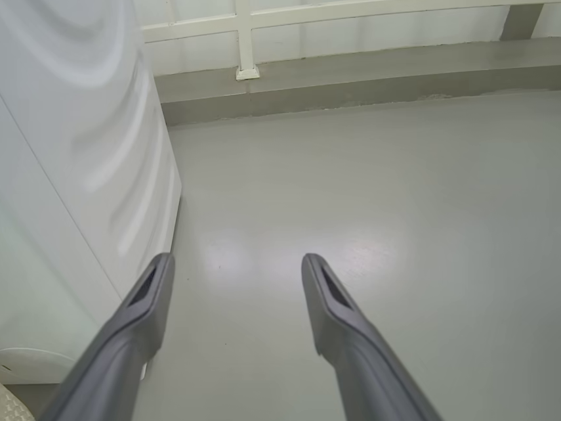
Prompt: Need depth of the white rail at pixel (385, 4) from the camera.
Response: Around 1038 mm.

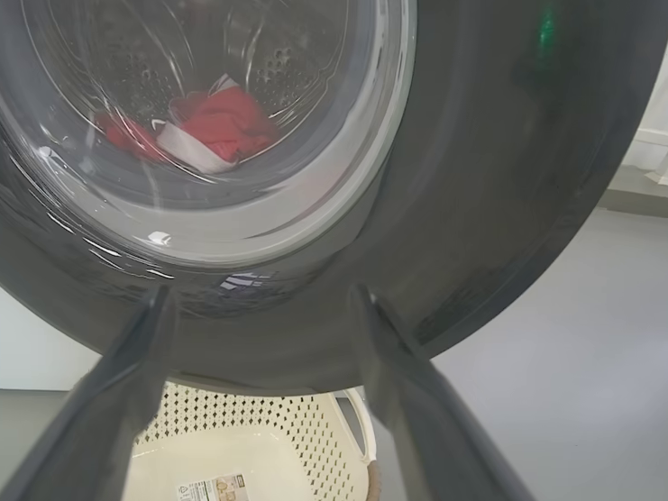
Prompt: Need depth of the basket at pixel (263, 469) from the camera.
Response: Around 544 mm.

